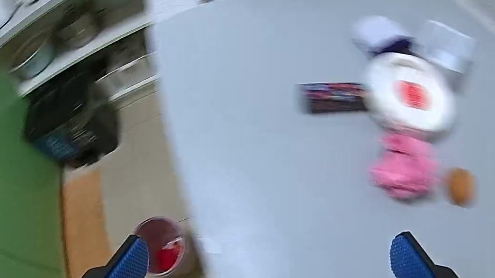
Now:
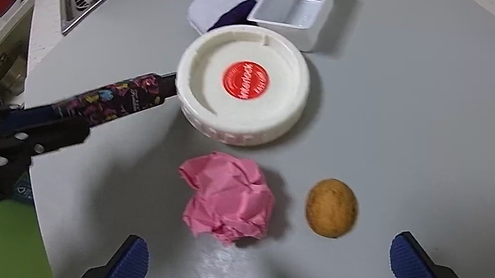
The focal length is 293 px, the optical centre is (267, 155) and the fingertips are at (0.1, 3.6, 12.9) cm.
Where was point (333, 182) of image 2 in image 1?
[466, 172]
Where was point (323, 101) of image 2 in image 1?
[456, 123]
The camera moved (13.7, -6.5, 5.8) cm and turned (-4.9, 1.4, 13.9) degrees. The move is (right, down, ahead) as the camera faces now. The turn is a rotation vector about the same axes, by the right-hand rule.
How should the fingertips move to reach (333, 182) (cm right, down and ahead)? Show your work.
Same point in image 1: (466, 172)
Lens distortion: too large to triangulate
Depth ≈ 17.8 cm
Right of the camera = (x − centre x) × depth ÷ focal length = (333 − 267) × 17.8 ÷ 293 = 4.0 cm
Down from the camera = (y − centre y) × depth ÷ focal length = (182 − 155) × 17.8 ÷ 293 = 1.6 cm
From the fingertips = (right, down, depth) − fingertips = (4.0, 1.6, 17.8) − (0.1, 3.6, 12.9) = (3.9, -2.0, 4.9) cm
Between the fingers? no
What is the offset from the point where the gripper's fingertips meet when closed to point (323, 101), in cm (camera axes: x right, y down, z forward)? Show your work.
Same point in image 1: (456, 123)
Lens distortion: too large to triangulate
Depth ≈ 21.0 cm
Right of the camera ≈ 4.1 cm
Down from the camera ≈ -4.0 cm
From the fingertips = (right, down, depth) − fingertips = (4.1, -4.0, 21.0) − (0.1, 3.6, 12.9) = (4.0, -7.6, 8.1) cm
Between the fingers? no
